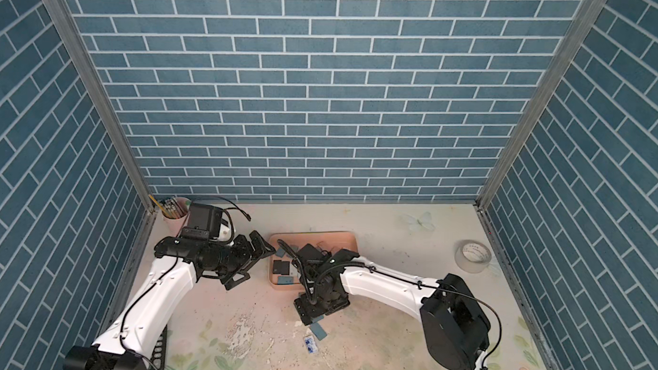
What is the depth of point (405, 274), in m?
0.602
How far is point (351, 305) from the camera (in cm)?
98.4
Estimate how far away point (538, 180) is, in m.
0.992
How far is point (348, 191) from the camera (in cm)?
124.9
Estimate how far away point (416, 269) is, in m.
1.066
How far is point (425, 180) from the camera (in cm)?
120.0
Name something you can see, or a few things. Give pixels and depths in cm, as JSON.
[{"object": "tape roll", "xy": [472, 256], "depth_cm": 110.1}]
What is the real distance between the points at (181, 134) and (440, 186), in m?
0.878
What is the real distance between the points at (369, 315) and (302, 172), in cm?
51.5
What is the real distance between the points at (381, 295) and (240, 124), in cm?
68.2
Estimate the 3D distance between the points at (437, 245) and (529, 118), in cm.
44.2
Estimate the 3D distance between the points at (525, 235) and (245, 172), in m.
0.895
